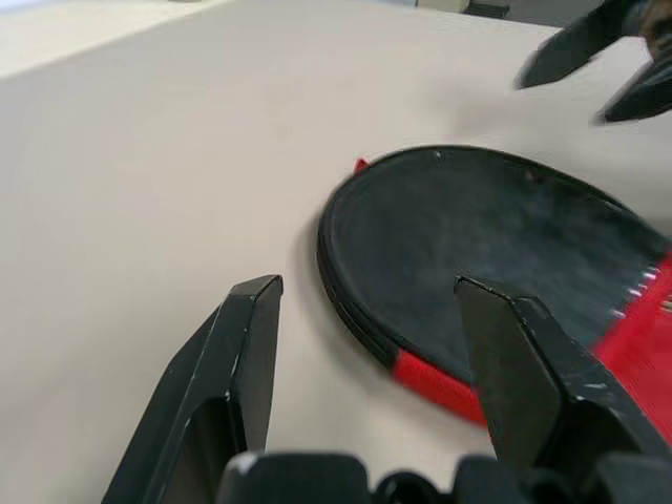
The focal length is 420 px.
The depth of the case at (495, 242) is 8.8in.
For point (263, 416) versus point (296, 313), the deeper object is point (296, 313).
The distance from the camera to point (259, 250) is 8.8in.
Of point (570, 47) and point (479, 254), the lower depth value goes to point (479, 254).
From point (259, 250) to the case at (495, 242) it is 5.0in.
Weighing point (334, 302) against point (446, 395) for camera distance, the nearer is point (446, 395).
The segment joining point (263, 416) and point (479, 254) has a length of 6.6in.
